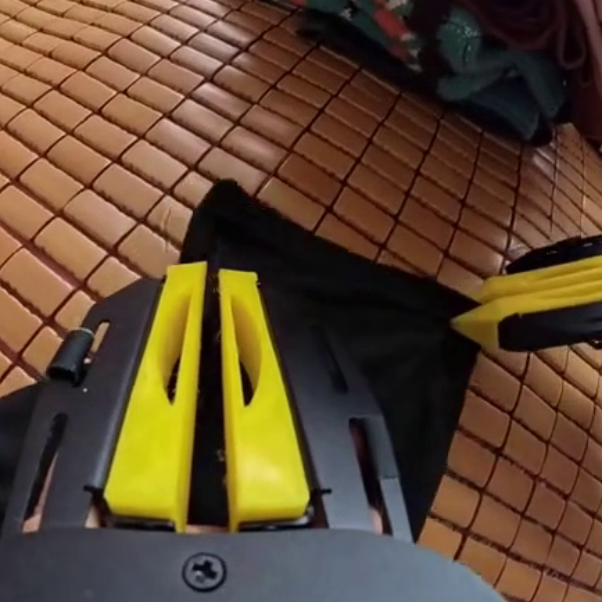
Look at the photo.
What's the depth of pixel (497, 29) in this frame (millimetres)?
212 millimetres

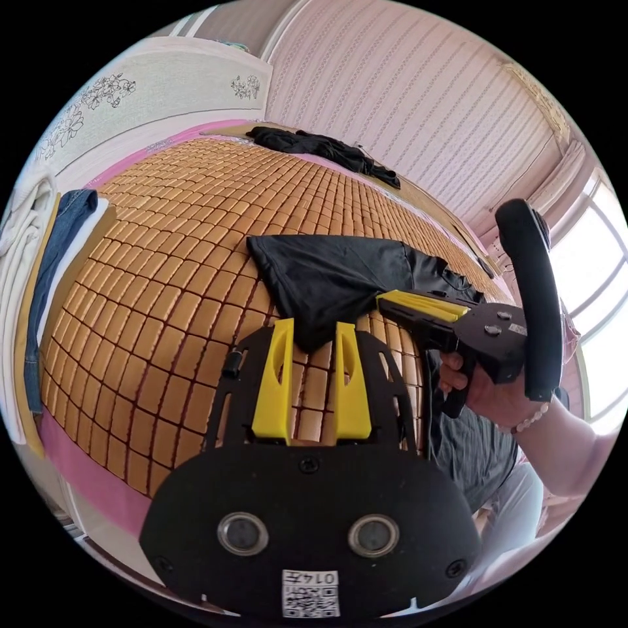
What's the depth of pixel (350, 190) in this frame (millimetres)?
496 millimetres

